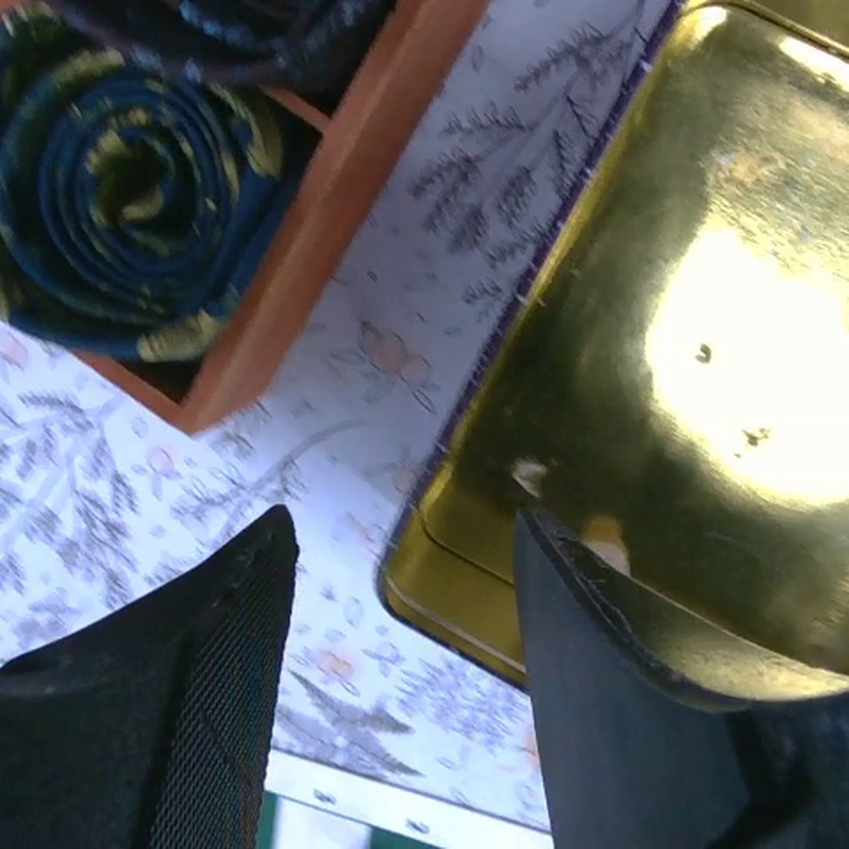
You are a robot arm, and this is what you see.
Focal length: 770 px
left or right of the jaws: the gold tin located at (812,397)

Right.

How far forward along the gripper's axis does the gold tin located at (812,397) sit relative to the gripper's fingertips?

6.0 cm.

